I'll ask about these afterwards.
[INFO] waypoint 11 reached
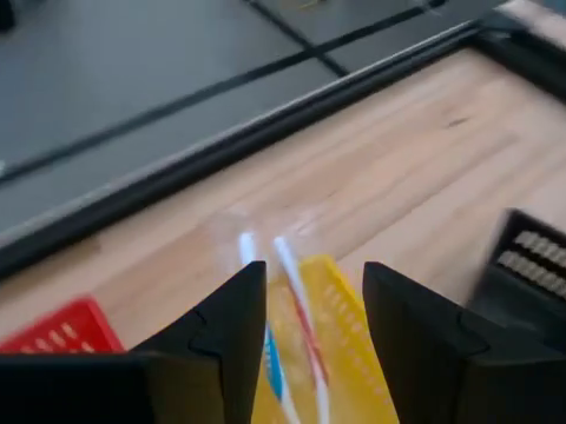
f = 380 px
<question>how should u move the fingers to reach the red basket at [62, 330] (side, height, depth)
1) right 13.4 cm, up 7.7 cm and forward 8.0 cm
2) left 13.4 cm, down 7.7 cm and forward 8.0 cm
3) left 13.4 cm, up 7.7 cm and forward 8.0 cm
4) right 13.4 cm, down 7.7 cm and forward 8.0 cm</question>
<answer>2</answer>
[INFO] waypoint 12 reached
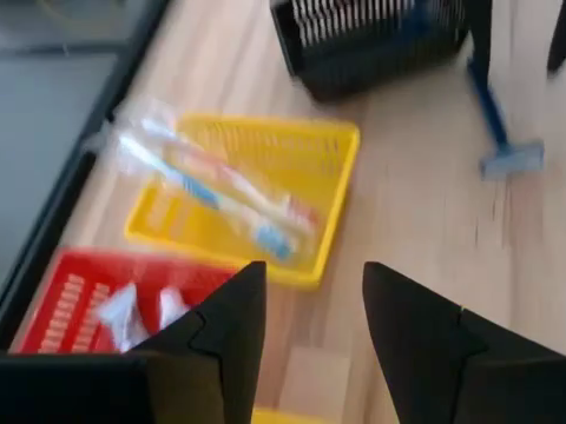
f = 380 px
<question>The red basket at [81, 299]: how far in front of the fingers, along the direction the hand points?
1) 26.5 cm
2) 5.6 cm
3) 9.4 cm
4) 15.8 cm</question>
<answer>4</answer>
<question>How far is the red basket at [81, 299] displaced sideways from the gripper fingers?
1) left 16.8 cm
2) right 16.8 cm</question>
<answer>1</answer>
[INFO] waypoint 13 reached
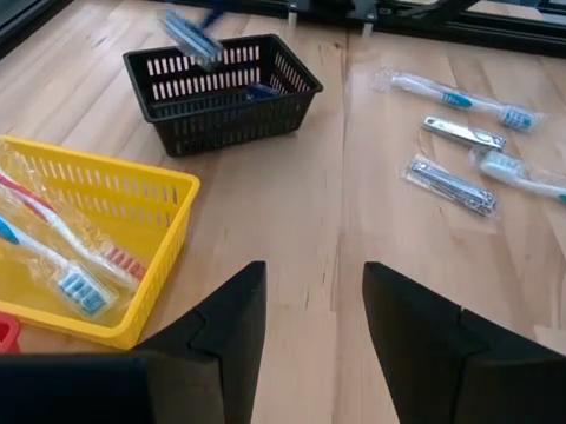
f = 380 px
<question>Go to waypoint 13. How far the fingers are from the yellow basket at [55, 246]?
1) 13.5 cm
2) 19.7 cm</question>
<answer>2</answer>
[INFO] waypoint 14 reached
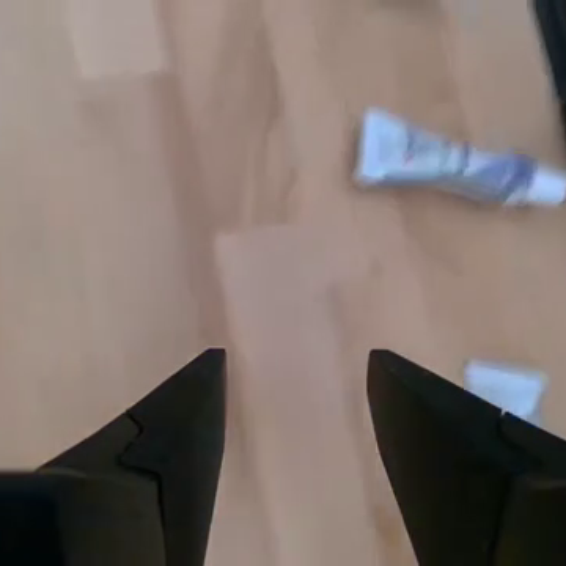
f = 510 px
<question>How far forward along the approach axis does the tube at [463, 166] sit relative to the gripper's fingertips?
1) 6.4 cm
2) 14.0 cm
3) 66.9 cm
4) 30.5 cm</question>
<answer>2</answer>
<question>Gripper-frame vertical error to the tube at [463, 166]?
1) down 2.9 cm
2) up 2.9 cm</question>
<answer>2</answer>
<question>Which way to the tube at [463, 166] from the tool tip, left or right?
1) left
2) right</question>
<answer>2</answer>
